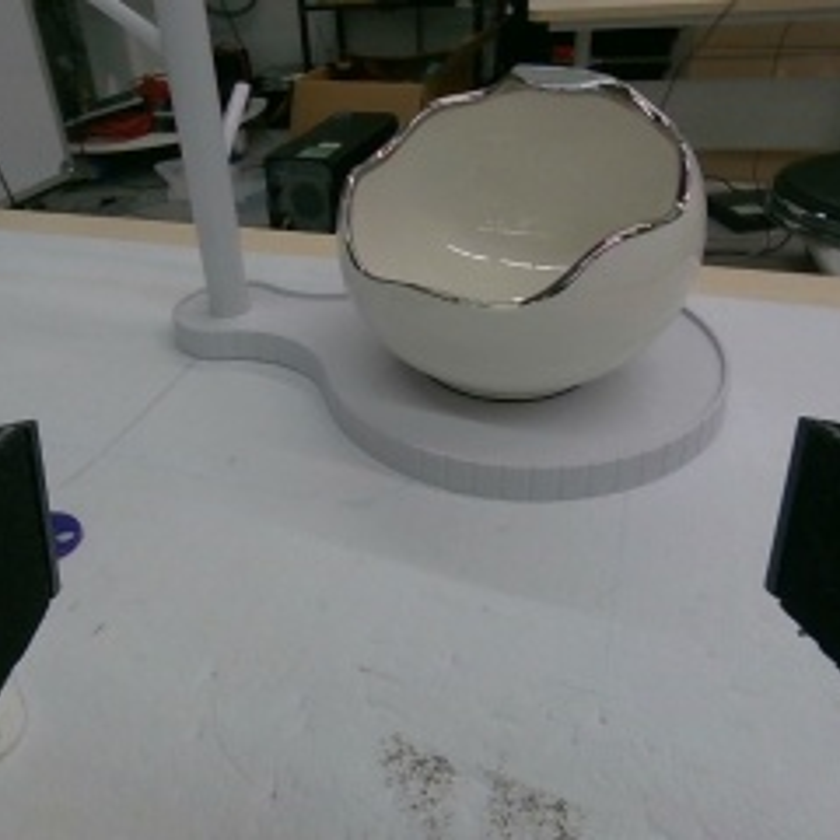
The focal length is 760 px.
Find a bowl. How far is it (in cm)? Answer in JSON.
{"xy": [523, 239], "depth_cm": 33.0}
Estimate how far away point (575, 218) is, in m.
0.318
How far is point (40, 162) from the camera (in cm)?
241.1
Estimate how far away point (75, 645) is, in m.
0.234
